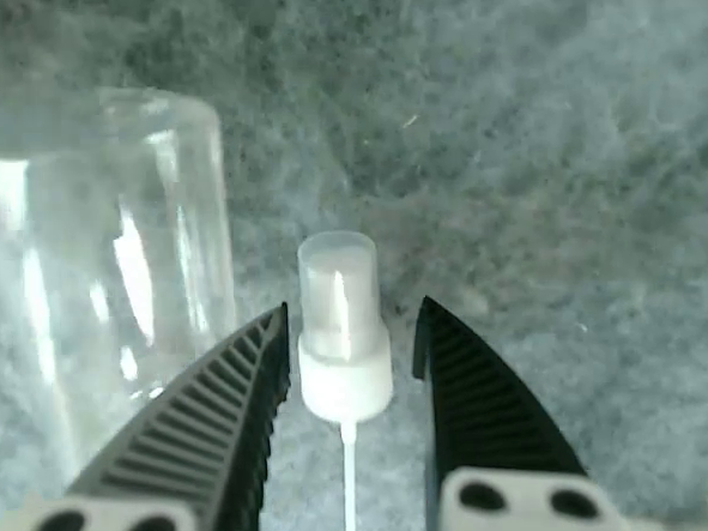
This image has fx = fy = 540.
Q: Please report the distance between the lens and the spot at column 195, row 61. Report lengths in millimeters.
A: 120 mm.
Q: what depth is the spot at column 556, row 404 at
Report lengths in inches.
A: 6.4 in.
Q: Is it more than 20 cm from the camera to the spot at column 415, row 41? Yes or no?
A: No.
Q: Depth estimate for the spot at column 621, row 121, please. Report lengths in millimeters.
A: 127 mm.
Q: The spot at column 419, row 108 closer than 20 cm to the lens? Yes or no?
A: Yes.
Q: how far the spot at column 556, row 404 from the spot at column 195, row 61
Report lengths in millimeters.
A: 135 mm.
